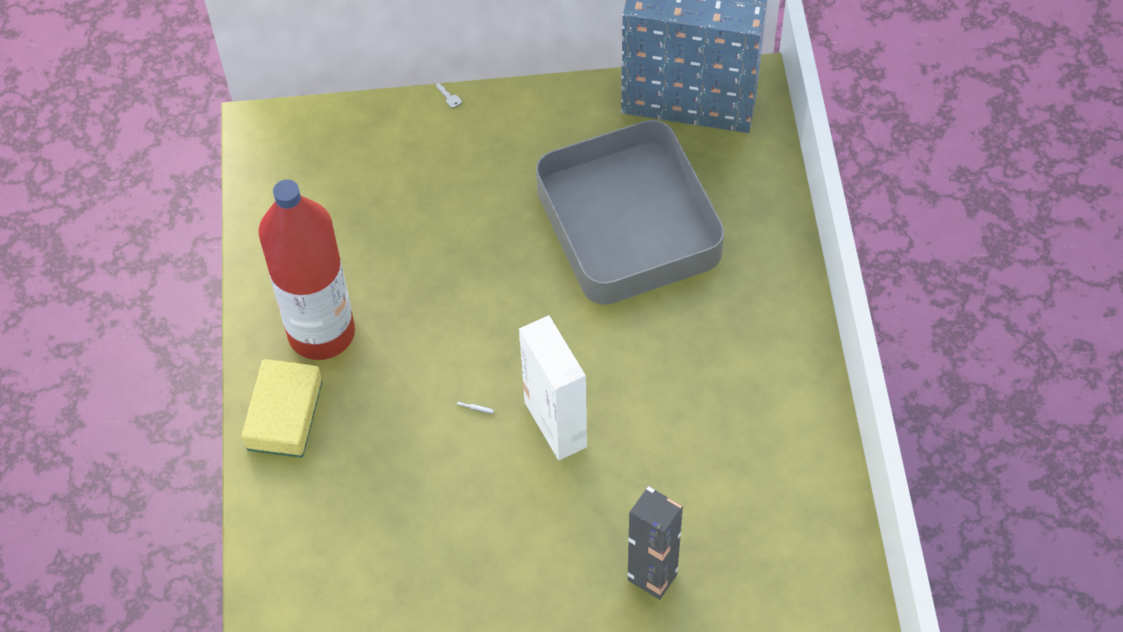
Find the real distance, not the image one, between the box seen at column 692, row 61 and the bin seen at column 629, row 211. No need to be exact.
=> 22 centimetres
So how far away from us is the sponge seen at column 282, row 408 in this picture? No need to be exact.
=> 229 centimetres
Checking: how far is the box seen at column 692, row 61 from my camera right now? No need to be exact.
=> 244 centimetres
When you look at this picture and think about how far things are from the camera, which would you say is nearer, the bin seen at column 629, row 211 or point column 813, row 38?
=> the bin seen at column 629, row 211
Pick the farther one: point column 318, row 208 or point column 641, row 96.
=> point column 641, row 96
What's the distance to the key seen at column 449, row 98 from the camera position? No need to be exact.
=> 259 centimetres
